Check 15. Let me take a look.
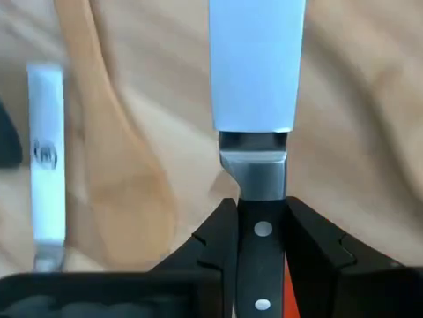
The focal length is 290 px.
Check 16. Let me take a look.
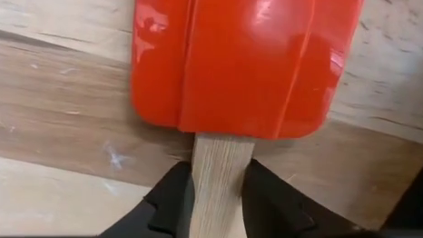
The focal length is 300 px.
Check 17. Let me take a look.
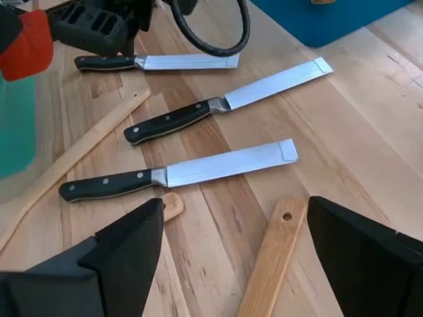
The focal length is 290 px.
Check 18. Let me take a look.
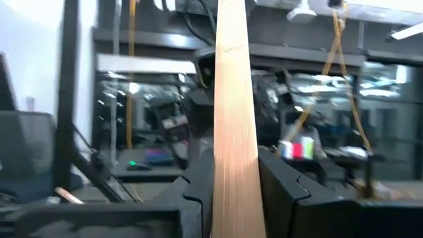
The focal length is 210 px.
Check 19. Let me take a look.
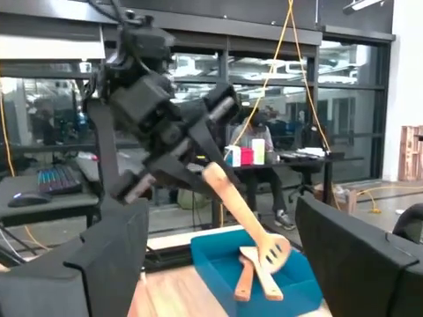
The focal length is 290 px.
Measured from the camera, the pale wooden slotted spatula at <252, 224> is 28 cm away.
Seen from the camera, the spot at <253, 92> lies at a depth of 407 cm.
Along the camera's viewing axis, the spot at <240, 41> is 380 cm out.
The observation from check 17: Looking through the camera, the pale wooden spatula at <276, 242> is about 23 cm away.
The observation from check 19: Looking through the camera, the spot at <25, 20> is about 291 cm away.
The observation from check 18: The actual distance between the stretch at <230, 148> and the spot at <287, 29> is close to 399 cm.
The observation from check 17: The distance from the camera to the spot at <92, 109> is 37 cm.
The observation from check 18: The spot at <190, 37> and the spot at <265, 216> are 367 cm apart.
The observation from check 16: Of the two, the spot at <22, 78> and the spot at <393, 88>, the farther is the spot at <393, 88>.
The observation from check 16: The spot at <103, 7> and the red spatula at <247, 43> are 4 cm apart.
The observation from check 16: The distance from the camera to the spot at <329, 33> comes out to 8 cm.
